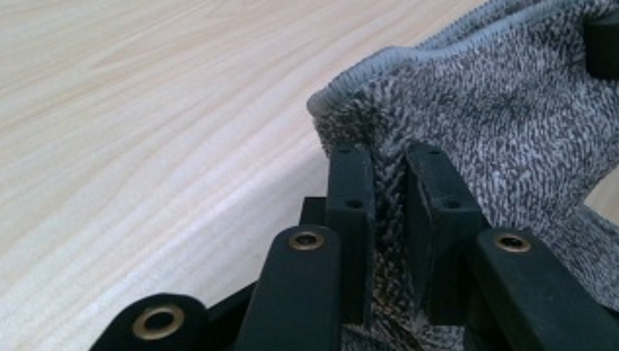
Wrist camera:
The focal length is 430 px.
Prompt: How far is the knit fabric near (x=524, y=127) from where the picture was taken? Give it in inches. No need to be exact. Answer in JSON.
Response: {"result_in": 5}

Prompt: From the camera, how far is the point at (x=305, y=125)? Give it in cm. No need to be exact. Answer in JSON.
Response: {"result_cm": 22}

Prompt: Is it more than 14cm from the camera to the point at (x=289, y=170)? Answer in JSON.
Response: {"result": true}

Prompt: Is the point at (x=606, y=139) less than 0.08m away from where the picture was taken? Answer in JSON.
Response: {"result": false}

